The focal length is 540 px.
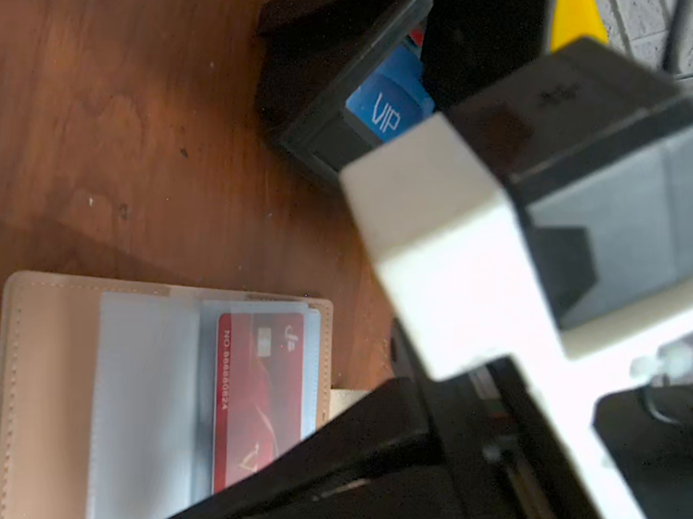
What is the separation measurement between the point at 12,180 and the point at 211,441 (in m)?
0.10

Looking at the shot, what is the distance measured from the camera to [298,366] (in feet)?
0.72

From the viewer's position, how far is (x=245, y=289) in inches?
8.67

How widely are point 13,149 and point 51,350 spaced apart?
2.21 inches

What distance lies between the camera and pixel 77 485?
0.15 metres

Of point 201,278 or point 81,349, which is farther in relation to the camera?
point 201,278

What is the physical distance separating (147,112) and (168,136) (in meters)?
0.01

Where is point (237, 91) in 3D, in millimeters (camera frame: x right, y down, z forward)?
(-47, -64, 220)

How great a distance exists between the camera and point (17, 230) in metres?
0.14

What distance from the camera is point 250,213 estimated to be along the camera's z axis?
0.737ft

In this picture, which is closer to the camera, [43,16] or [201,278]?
[43,16]

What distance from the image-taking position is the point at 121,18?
17.6 centimetres

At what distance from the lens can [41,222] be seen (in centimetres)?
15.0

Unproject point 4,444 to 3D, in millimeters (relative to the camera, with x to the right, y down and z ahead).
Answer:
(-92, 47, 130)

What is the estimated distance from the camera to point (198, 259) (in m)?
0.20

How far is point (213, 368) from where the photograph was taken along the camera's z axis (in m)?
0.19

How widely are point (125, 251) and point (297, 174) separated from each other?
0.322 ft

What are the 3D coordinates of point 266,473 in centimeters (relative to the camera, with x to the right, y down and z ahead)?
(-2.3, 5.6, 14.6)

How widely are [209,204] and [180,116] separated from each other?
0.03 m

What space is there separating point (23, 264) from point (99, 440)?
0.176 ft
